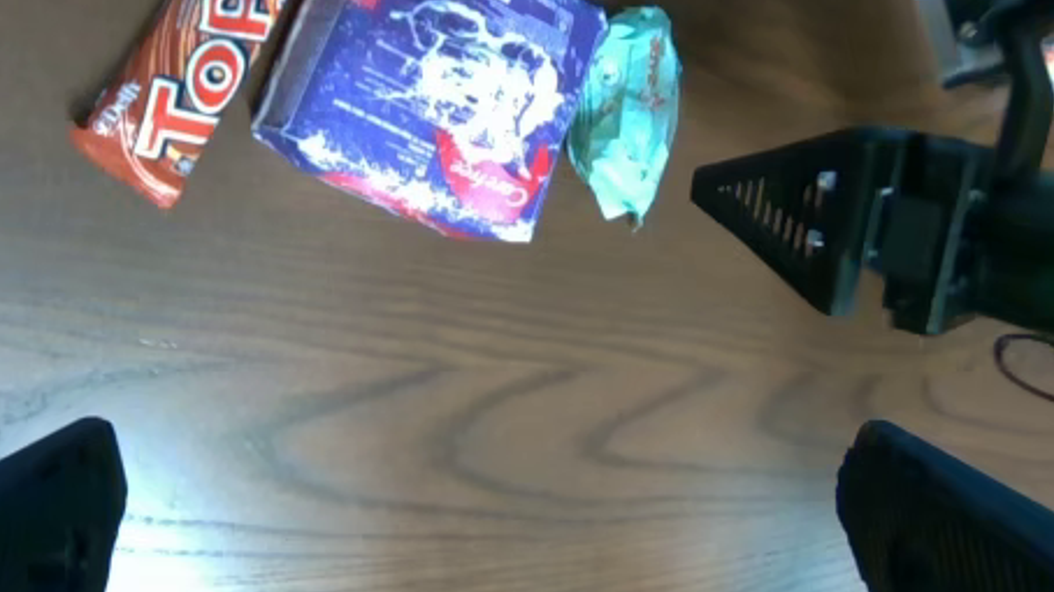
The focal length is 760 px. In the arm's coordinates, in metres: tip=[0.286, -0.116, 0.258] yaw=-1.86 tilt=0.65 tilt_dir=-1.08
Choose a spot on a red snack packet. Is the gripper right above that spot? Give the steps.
Red snack packet: pixel (145, 128)
Going straight down, the gripper lands at: (185, 261)
Error right in the image ≈ -0.019 m
Error up in the image ≈ 0.056 m
Image right, in the arm's axes = (cos(yaw), sin(yaw)) = (cos(-1.86), sin(-1.86)) = (-0.285, -0.958)
Image up, in the arm's axes = (-sin(yaw), cos(yaw)) = (0.958, -0.285)
Move = error right × image right + error up × image up = -0.019 × (-0.285, -0.958) + 0.056 × (0.958, -0.285) = (0.059, 0.002) m
Target = tip + move = (0.286, -0.116) + (0.059, 0.002) = (0.345, -0.114) m
Length of the move = √(0.059² + 0.002²) = 0.059 m
Lined up (within 0.02 m)? 0.059 ≥ 0.02, so no
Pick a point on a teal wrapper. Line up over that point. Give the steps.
Teal wrapper: pixel (621, 135)
Going straight down, the gripper lands at: (185, 261)
Error right in the image ≈ 0.200 m
Error up in the image ≈ 0.062 m
Image right, in the arm's axes = (cos(yaw), sin(yaw)) = (cos(-1.86), sin(-1.86)) = (-0.285, -0.958)
Image up, in the arm's axes = (-sin(yaw), cos(yaw)) = (0.958, -0.285)
Move = error right × image right + error up × image up = 0.200 × (-0.285, -0.958) + 0.062 × (0.958, -0.285) = (0.002, -0.209) m
Target = tip + move = (0.286, -0.116) + (0.002, -0.209) = (0.288, -0.325) m
Length of the move = √(0.002² + (-0.209)²) = 0.209 m
Lined up before moving (within 0.02 m)? 0.209 ≥ 0.02, so no
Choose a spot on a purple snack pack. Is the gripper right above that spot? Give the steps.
Purple snack pack: pixel (423, 89)
Going straight down, the gripper lands at: (185, 261)
Error right in the image ≈ 0.085 m
Error up in the image ≈ 0.075 m
Image right, in the arm's axes = (cos(yaw), sin(yaw)) = (cos(-1.86), sin(-1.86)) = (-0.285, -0.958)
Image up, in the arm's axes = (-sin(yaw), cos(yaw)) = (0.958, -0.285)
Move = error right × image right + error up × image up = 0.085 × (-0.285, -0.958) + 0.075 × (0.958, -0.285) = (0.048, -0.103) m
Target = tip + move = (0.286, -0.116) + (0.048, -0.103) = (0.334, -0.219) m
Length of the move = √(0.048² + (-0.103)²) = 0.114 m
Lined up (within 0.02 m)? 0.114 ≥ 0.02, so no
